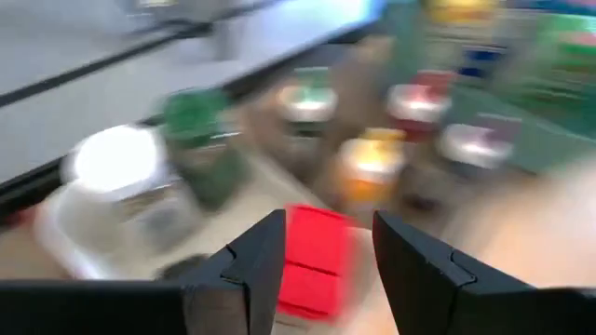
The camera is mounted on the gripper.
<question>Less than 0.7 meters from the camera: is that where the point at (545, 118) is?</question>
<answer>Yes</answer>
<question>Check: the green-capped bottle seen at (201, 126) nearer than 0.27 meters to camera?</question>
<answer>Yes</answer>
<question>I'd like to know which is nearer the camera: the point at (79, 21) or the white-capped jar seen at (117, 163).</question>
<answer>The white-capped jar seen at (117, 163)</answer>
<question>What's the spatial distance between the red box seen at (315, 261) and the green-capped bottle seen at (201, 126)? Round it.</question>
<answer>0.11 meters</answer>
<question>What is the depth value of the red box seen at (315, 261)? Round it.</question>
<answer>0.18 meters</answer>
